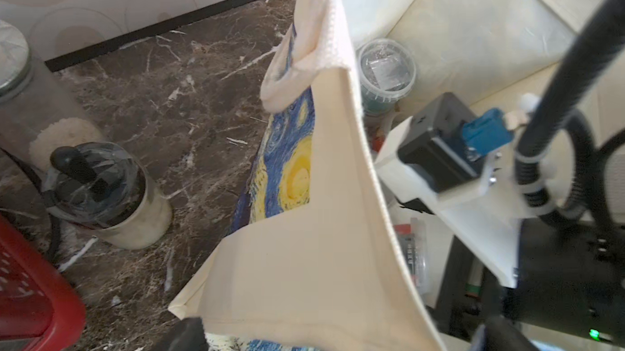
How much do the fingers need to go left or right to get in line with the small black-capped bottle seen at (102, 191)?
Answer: 7.2 inches to the left
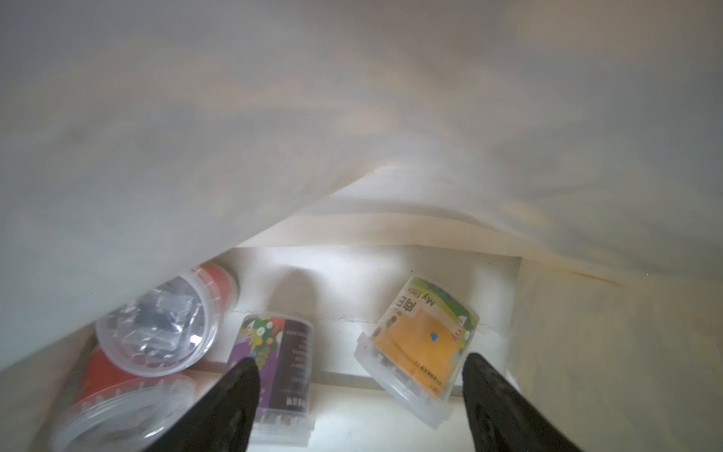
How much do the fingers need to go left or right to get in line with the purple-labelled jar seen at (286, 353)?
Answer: 1.9 inches to the left
